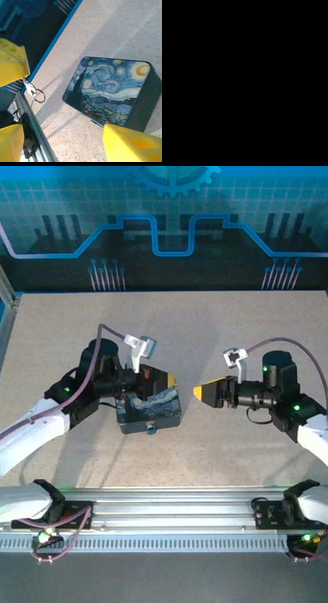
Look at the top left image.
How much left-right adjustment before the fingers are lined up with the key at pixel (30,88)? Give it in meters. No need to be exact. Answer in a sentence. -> Compared with the fingertips, the key at pixel (30,88) sits off to the side by 0.03 meters left.
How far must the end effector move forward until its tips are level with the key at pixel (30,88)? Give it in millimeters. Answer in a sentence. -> The remaining forward travel before the fingers are even with the key at pixel (30,88) is 52 millimeters.
